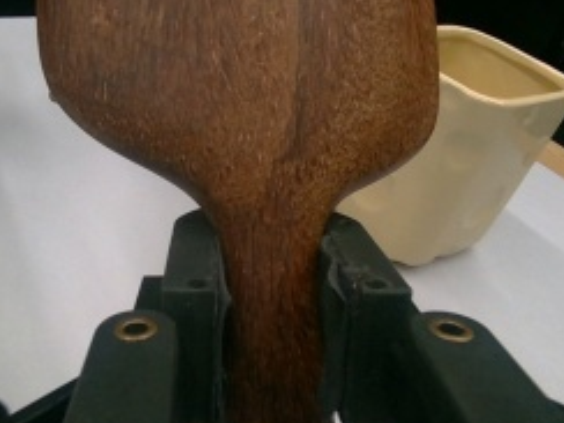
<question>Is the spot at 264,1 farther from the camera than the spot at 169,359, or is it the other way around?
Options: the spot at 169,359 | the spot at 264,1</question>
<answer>the spot at 264,1</answer>
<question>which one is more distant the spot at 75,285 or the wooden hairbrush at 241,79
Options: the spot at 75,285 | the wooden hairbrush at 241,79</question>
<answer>the spot at 75,285</answer>
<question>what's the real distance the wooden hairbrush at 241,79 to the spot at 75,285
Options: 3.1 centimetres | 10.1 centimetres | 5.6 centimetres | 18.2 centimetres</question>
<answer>18.2 centimetres</answer>
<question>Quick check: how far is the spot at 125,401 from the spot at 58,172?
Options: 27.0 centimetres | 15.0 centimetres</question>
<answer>27.0 centimetres</answer>
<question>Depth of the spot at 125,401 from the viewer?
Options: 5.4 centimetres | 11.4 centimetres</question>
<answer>5.4 centimetres</answer>
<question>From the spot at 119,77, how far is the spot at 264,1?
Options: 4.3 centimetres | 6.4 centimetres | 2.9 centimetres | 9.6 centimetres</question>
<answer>2.9 centimetres</answer>
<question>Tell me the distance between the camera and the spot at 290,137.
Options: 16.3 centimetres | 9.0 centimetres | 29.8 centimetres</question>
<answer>9.0 centimetres</answer>
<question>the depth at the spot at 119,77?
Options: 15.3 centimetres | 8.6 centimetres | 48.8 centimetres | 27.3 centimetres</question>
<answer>8.6 centimetres</answer>
